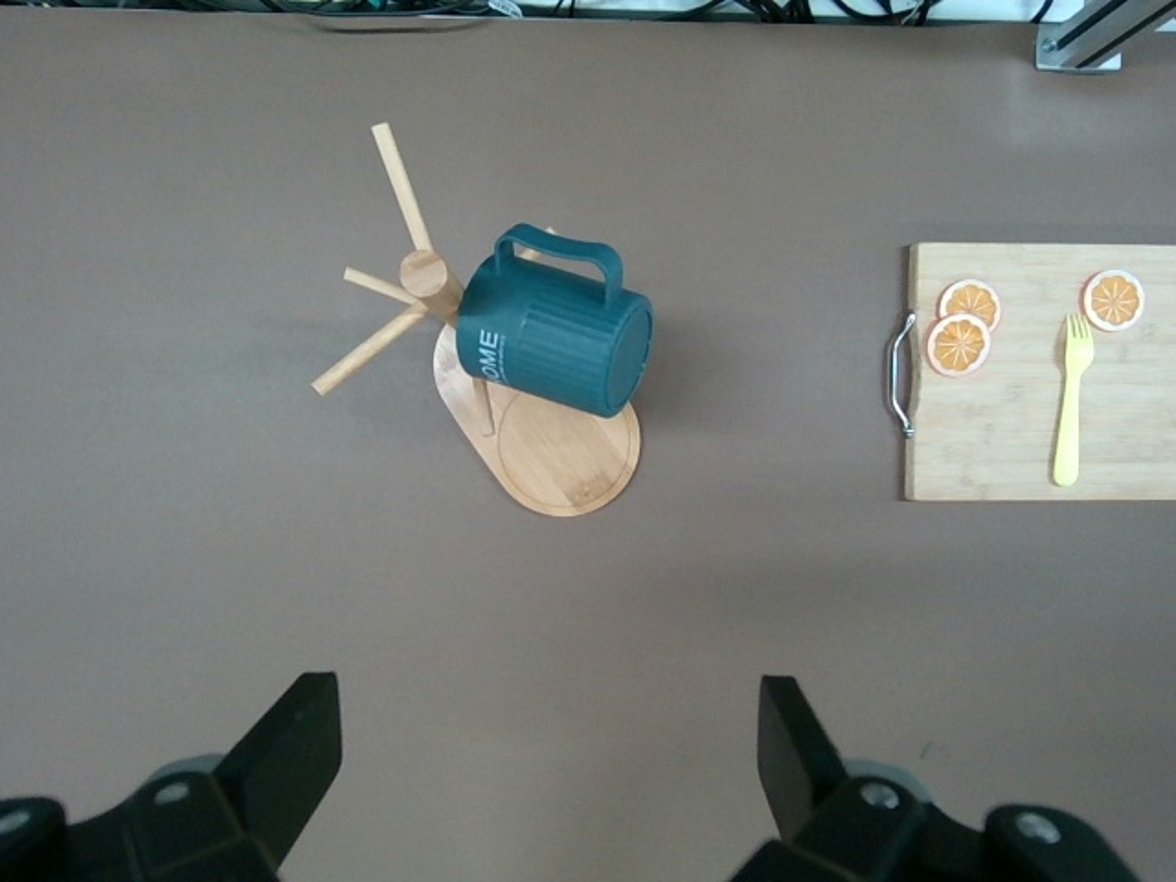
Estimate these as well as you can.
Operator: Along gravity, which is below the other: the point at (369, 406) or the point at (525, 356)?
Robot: the point at (369, 406)
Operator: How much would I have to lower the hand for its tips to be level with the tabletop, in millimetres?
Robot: 496 millimetres
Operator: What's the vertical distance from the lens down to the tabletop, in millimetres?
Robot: 657 millimetres
